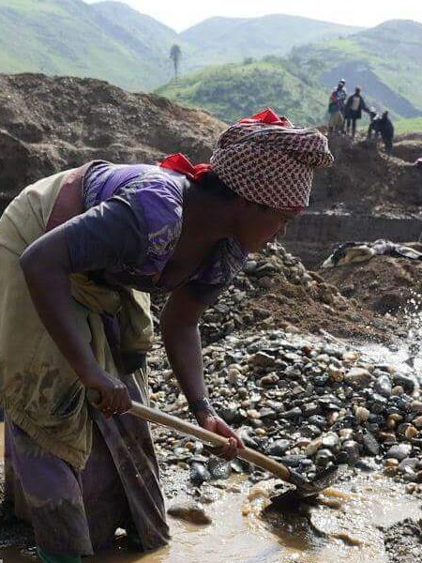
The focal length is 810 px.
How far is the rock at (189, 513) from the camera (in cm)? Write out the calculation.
Opposite edges: (167, 509), (211, 522)
Actual size ≈ 19.8 cm
Size in the image = sqrt((211 - 167)^2 + (522 - 509)^2) = 46 px
Distance from the camera = focal length * actual size / size in the image = 810 * 19.8 / 46 = 348.7 cm
